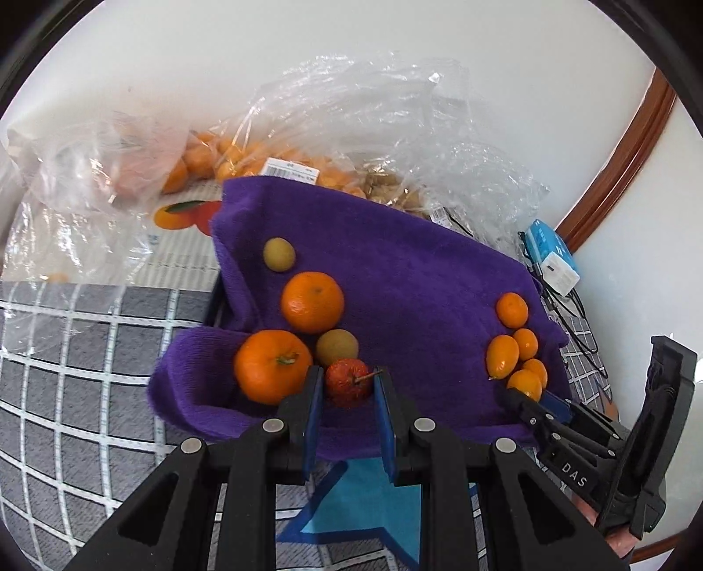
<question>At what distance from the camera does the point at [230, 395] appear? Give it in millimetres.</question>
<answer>128 millimetres</answer>
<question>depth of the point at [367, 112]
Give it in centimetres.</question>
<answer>25.3 centimetres</answer>
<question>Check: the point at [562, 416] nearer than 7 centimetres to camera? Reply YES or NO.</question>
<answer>NO</answer>
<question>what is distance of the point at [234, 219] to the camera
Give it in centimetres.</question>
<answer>16.9 centimetres</answer>
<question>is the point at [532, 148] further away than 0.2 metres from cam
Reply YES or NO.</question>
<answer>YES</answer>
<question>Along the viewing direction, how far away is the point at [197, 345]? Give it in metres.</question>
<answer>0.116 metres</answer>
